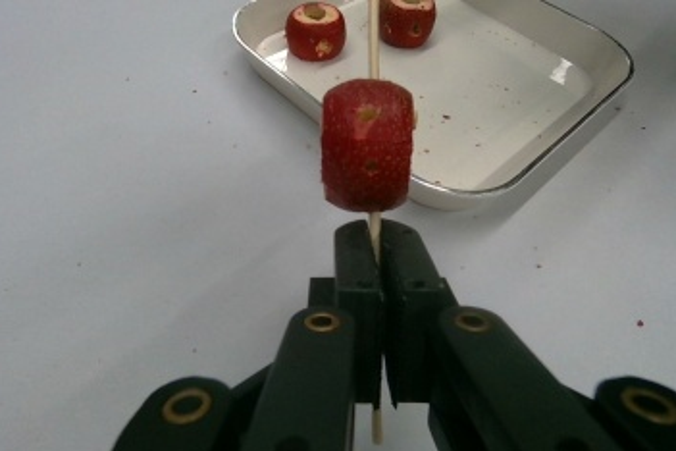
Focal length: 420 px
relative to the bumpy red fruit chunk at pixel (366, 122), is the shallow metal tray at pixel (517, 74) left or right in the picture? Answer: right
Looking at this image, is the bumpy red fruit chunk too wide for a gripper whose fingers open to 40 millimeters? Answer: Nope
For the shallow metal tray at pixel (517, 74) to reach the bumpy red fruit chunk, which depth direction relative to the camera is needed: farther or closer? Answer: closer
